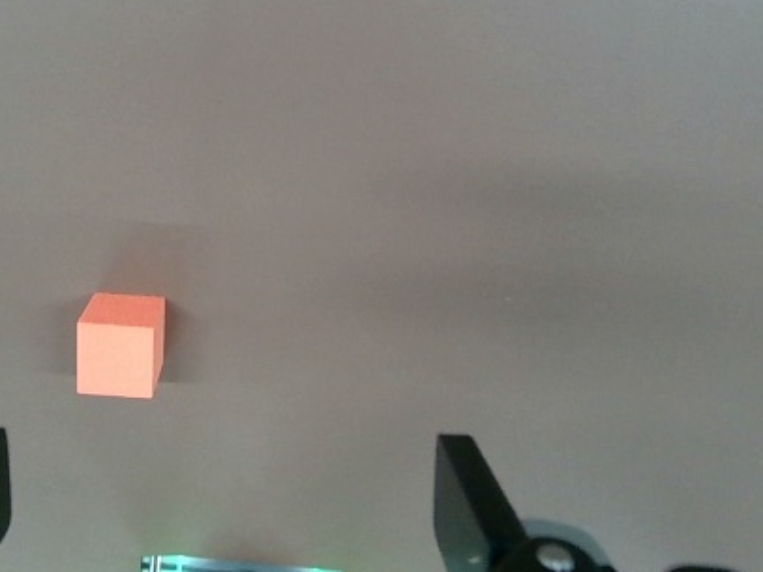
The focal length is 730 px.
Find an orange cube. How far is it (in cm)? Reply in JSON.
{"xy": [122, 347], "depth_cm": 56.6}
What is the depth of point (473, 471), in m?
0.129
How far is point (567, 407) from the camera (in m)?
0.649
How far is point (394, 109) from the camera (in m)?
0.573
